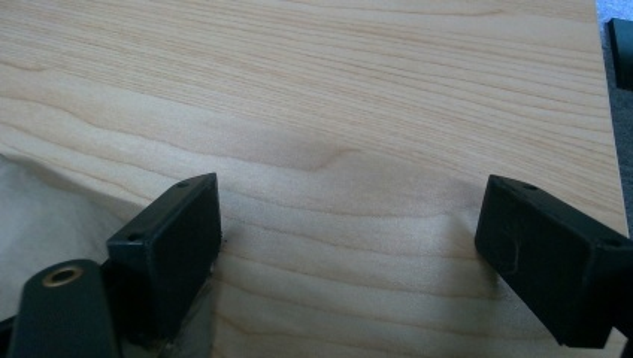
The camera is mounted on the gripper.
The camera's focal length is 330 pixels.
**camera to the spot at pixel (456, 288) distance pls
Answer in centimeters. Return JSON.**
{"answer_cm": 9}

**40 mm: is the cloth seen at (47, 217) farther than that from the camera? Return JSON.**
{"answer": true}

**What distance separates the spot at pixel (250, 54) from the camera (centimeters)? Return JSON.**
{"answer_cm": 14}

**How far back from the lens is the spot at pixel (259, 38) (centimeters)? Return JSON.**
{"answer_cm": 14}

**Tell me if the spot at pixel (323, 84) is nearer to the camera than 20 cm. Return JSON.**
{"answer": true}

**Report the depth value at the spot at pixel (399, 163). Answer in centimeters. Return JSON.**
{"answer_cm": 11}

